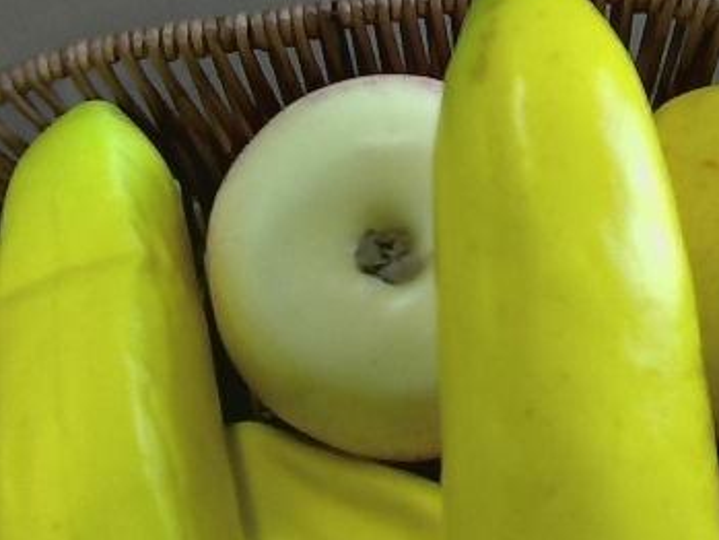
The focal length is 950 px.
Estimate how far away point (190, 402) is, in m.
0.172
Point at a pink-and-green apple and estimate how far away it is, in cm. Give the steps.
Pixel: (320, 221)
Edge pixels: (323, 87), (323, 442)
Size in pixels = 442 - 87 = 355 px
Actual size ~ 7.0 cm
Depth = focal length * actual size / size in pixels = 950 * 7.0 / 355 = 18.7 cm
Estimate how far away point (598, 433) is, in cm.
10.3
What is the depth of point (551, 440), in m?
0.104
